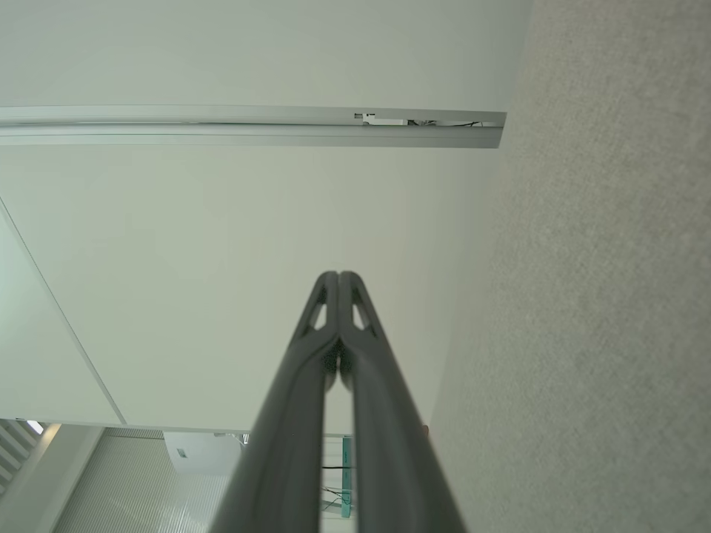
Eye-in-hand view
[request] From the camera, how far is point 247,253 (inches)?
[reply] about 31.5 in
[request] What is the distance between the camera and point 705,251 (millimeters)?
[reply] about 137 mm
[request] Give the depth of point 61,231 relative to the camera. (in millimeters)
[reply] about 764 mm
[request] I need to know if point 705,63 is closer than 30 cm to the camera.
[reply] yep
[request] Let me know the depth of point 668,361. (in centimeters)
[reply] about 15.4 cm
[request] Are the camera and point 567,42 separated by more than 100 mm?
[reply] yep
